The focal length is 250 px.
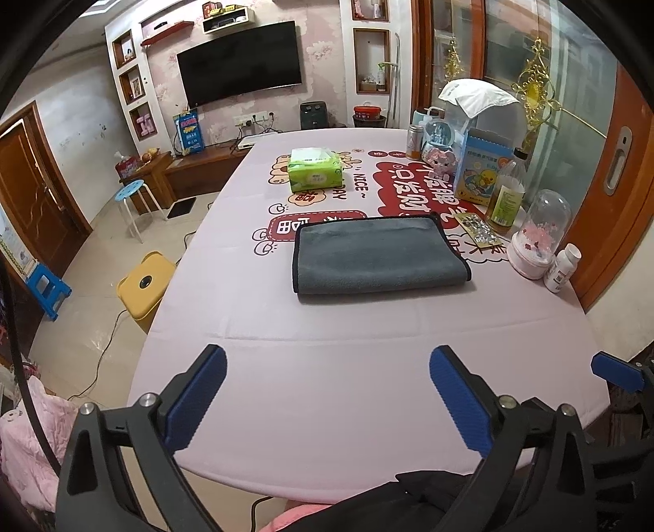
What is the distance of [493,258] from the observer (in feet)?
1.421

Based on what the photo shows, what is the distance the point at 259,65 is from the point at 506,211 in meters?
2.202

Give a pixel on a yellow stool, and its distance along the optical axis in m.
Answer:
(142,286), 0.861 m

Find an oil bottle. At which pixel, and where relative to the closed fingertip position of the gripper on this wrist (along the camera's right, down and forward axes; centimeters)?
[507,197], offset (38.3, -20.3, 27.7)

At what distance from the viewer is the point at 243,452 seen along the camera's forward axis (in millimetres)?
254

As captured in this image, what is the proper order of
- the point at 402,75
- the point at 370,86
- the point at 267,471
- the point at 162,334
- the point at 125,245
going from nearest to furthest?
1. the point at 267,471
2. the point at 162,334
3. the point at 402,75
4. the point at 370,86
5. the point at 125,245

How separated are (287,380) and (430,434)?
206 millimetres

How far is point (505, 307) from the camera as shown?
35.8 centimetres

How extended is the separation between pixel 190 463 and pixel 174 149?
109.81 inches

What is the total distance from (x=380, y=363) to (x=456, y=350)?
4.61 inches

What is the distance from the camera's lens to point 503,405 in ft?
0.206

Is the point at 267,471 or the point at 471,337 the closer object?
the point at 267,471

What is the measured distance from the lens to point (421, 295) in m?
0.391

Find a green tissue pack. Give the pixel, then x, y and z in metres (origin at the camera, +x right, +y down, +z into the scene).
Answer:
[315,170], at (-0.025, -0.261, 0.575)

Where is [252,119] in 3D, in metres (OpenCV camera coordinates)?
(-0.687, -1.484, 1.957)

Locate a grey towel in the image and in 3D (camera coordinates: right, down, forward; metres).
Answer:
[377,255], at (0.091, -0.038, 0.436)

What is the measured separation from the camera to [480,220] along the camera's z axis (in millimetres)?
499

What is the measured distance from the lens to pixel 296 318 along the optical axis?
0.383m

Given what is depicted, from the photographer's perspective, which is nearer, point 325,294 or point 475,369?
point 475,369

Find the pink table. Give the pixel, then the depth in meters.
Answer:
[327, 368], 0.328 meters

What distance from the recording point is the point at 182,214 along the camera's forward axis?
200.4 centimetres

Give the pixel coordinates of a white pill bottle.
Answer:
[563,269]

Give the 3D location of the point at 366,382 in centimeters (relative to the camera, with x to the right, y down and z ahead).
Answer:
(5.4, 13.9, 31.1)
